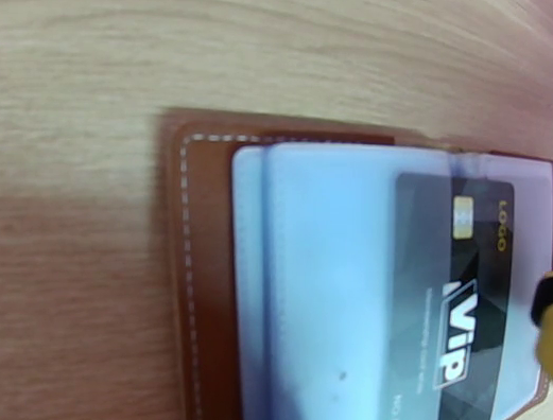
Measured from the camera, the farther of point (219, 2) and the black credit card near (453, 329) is the black credit card near (453, 329).
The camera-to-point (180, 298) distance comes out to 0.086 m.
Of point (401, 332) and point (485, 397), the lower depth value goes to point (401, 332).
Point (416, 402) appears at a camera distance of 0.109 m.
